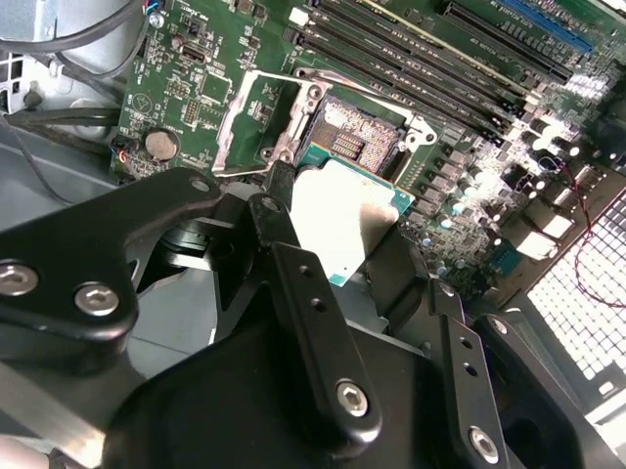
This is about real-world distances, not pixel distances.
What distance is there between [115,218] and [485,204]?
0.267 metres

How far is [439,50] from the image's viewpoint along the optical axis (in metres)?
0.228

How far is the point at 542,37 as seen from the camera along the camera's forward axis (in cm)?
22.4

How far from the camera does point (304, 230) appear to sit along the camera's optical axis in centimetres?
14.8

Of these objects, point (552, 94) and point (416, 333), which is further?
point (552, 94)

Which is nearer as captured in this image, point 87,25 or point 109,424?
point 109,424

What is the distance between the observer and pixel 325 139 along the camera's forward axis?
0.842 feet

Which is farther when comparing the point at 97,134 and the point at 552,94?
the point at 97,134

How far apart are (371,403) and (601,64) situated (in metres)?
0.271

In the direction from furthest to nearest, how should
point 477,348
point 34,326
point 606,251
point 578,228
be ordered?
point 578,228 > point 606,251 > point 477,348 > point 34,326

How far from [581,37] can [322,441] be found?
270 mm

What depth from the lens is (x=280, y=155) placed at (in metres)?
0.253

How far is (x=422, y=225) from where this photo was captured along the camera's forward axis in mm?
294

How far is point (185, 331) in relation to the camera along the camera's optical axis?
20.1cm

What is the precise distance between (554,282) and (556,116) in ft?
0.368

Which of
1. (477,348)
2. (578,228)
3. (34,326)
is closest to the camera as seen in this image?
(34,326)

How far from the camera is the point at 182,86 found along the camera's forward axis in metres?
0.240

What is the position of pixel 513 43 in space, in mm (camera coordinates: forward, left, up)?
(226, -119, 112)

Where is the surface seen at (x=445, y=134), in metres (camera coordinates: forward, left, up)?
(0.257, -0.089, 0.066)

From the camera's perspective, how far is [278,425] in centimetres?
6.3

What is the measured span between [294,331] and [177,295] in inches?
6.39

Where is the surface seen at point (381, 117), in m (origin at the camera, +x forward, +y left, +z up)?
(0.250, -0.045, 0.074)

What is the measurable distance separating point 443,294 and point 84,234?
0.329 feet
